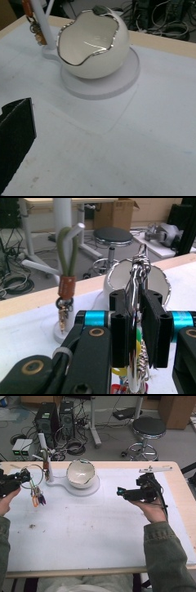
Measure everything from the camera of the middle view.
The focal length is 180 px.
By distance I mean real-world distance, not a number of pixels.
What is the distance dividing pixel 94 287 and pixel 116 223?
1.945 m

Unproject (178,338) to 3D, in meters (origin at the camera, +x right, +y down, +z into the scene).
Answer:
(0.033, 0.017, 0.069)

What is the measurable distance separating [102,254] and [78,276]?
0.531 m

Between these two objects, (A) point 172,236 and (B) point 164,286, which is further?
(A) point 172,236

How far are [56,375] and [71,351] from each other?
0.013 metres

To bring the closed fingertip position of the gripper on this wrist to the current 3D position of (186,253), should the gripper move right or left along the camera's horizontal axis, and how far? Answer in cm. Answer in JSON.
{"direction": "right", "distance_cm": 73.7}

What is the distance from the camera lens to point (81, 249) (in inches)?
82.76

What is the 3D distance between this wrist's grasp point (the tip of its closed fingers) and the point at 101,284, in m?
0.400

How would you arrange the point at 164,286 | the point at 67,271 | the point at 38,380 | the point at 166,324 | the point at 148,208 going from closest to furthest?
the point at 38,380
the point at 166,324
the point at 67,271
the point at 164,286
the point at 148,208

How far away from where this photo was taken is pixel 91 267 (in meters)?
1.756

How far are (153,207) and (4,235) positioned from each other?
2422mm

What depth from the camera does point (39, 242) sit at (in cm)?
217.5

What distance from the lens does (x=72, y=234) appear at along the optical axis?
0.672 feet

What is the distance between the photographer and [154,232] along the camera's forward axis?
2.472 meters

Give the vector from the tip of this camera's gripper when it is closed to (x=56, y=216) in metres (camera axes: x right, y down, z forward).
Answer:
(-0.070, -0.099, 0.100)

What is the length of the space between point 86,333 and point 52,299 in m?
0.386

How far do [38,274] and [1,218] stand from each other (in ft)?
4.120

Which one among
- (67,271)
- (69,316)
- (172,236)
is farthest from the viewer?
(172,236)

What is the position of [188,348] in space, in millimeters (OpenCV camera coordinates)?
(32, 19, 59)

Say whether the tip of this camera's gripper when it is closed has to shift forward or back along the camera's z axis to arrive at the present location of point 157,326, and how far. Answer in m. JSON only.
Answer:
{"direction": "back", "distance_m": 0.036}

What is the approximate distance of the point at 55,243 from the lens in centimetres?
219.0

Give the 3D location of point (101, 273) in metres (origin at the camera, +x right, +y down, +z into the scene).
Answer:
(0.039, -0.213, 1.682)

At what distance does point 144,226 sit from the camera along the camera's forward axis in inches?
125.64

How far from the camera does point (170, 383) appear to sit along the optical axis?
0.274 metres

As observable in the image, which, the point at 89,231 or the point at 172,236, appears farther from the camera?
the point at 89,231

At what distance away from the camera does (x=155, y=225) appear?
272.4cm

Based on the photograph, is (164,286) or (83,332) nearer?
(83,332)
